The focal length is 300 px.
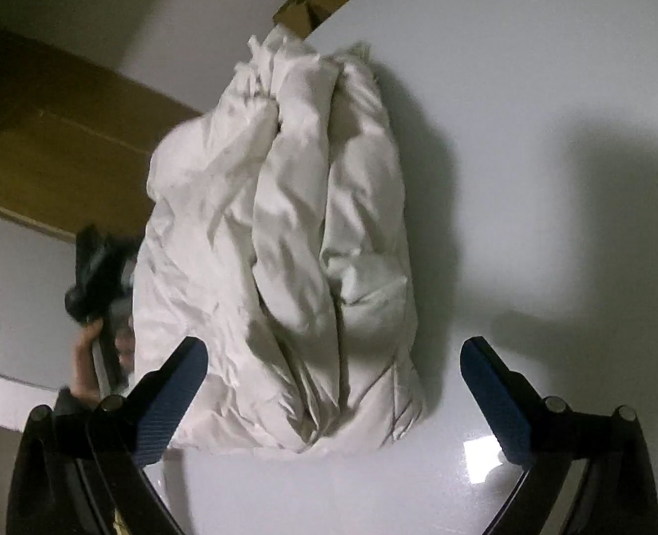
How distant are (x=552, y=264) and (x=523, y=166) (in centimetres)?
4.9

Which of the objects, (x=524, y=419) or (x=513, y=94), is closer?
(x=524, y=419)

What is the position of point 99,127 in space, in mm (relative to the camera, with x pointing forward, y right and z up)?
(999, -1085, 637)

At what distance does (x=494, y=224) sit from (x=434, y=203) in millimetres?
38

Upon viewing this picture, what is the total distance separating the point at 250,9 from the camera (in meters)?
1.088

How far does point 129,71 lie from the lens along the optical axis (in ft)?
3.961

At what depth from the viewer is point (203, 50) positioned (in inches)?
49.37

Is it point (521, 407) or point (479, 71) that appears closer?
point (521, 407)

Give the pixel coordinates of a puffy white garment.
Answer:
(282, 248)

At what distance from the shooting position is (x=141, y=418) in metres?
0.061

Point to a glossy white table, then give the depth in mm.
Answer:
[533, 100], 111 mm

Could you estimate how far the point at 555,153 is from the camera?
0.343 feet

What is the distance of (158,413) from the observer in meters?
0.069

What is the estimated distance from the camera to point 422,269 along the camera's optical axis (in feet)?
0.526

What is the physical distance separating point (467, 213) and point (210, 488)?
1.141 ft

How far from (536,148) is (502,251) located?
0.054 metres

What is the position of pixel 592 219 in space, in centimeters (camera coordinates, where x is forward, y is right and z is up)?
(9.5, 11.7, 2.0)

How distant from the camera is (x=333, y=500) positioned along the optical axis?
0.485ft

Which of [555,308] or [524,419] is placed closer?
[524,419]
